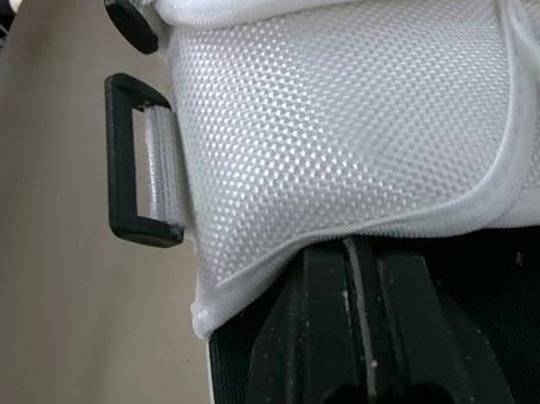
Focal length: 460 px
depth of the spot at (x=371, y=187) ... 7.9 centimetres.
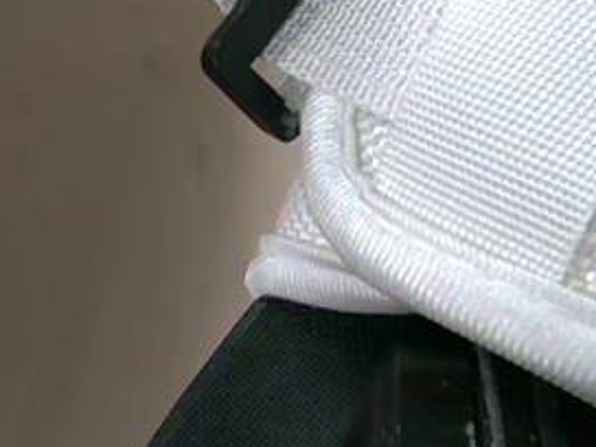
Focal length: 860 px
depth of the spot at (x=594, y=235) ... 6.2 centimetres.
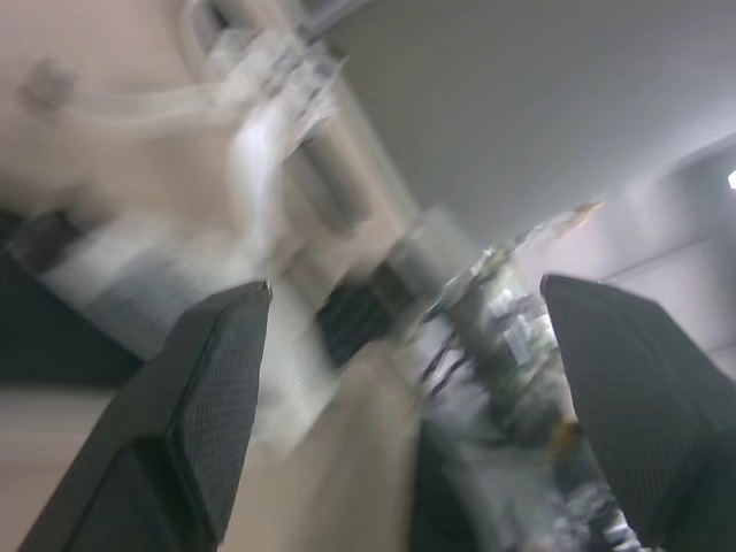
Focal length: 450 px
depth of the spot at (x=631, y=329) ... 7.0 centimetres.
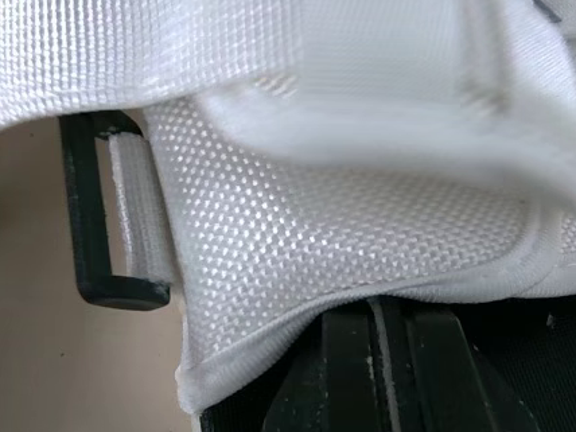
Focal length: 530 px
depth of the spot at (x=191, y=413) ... 8.2 centimetres.
